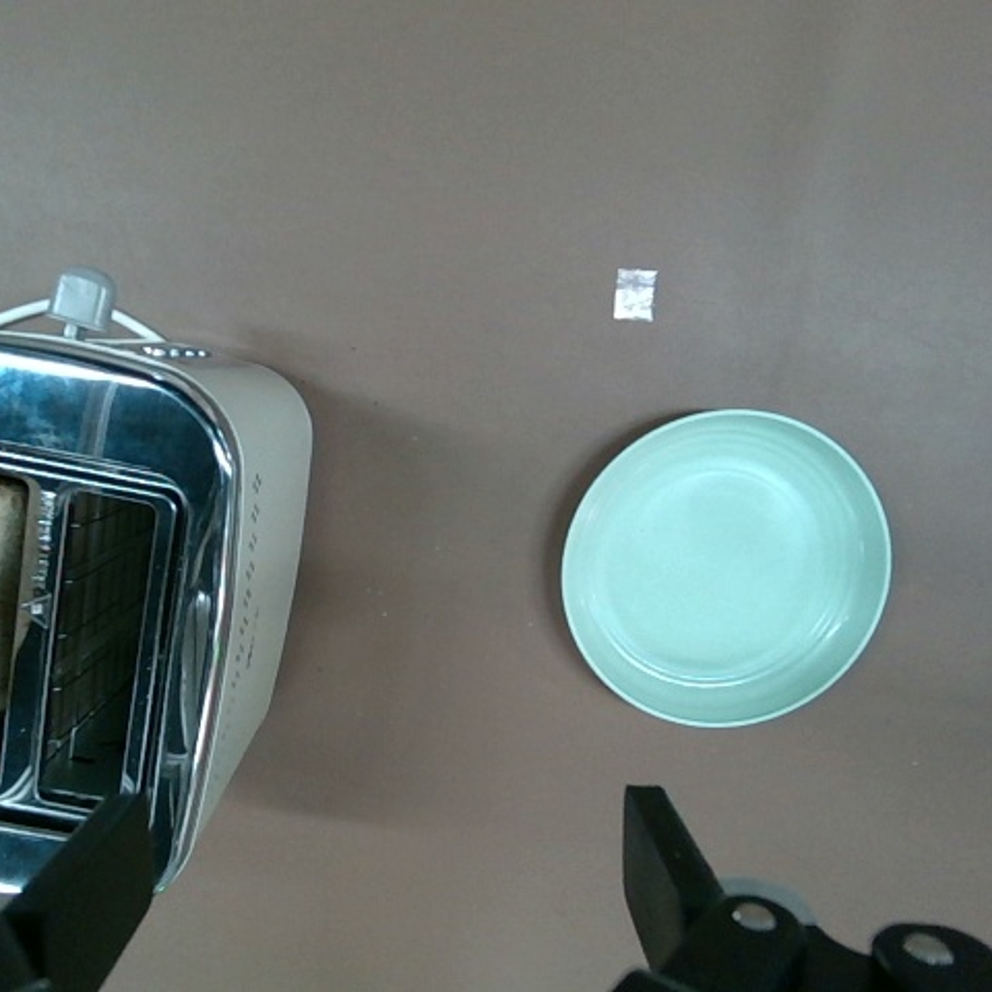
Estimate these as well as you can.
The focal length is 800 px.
gripper translation to the toaster (cm; use signs: + is right and up and forward) = -8.1, 0.8, 16.5
sideways offset of the small white scrap from fingertips (cm; use signs: + is right) = 12.4
gap fingertips the mint plate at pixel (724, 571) (cm) = 38.5
TCP approach distance the small white scrap (cm) = 32.9
TCP vertical move in camera frame for the small white scrap = up
